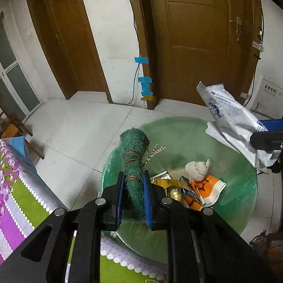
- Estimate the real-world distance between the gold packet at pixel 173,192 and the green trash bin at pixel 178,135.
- Best guess: 11.4 cm.
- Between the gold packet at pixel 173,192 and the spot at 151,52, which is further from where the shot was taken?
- The spot at 151,52, I'd say.
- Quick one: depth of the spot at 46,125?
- Maybe 146.2 cm.
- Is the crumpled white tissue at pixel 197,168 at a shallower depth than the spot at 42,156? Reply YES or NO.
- YES.
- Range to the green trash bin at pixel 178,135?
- Around 26.7 cm.
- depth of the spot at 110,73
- It's roughly 118.2 cm from the lens.
